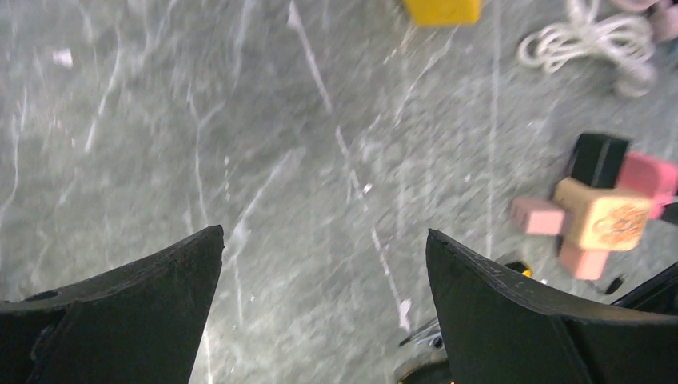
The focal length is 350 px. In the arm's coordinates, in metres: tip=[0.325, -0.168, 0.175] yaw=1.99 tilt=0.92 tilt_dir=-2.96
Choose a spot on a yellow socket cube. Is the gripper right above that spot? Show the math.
Yellow socket cube: at (611, 211)
Where the gripper would land: (277, 213)
Error right in the picture ≈ 0.294 m
Error up in the picture ≈ 0.005 m
Picture right, in the arm's axes = (cos(yaw), sin(yaw)) = (cos(1.99), sin(1.99)) = (-0.407, 0.913)
Picture up, in the arm's axes = (-sin(yaw), cos(yaw)) = (-0.913, -0.407)
Move = error right × picture right + error up × picture up = 0.294 × (-0.407, 0.913) + 0.005 × (-0.913, -0.407) = (-0.124, 0.266) m
Goal = tip + move = (0.325, -0.168) + (-0.124, 0.266) = (0.201, 0.098) m
Length of the move = √((-0.124)² + 0.266²) = 0.293 m
Lined up (within 0.02 m)? 0.293 ≥ 0.02, so no
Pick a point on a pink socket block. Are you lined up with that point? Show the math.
Pink socket block: at (582, 262)
Where the gripper would land: (277, 213)
Error right in the picture ≈ 0.305 m
Error up in the picture ≈ -0.050 m
Picture right, in the arm's axes = (cos(yaw), sin(yaw)) = (cos(1.99), sin(1.99)) = (-0.407, 0.913)
Picture up, in the arm's axes = (-sin(yaw), cos(yaw)) = (-0.913, -0.407)
Move = error right × picture right + error up × picture up = 0.305 × (-0.407, 0.913) + (-0.050) × (-0.913, -0.407) = (-0.078, 0.299) m
Goal = tip + move = (0.325, -0.168) + (-0.078, 0.299) = (0.247, 0.131) m
Length of the move = √((-0.078)² + 0.299²) = 0.309 m
Lined up (within 0.02 m)? 0.309 ≥ 0.02, so no
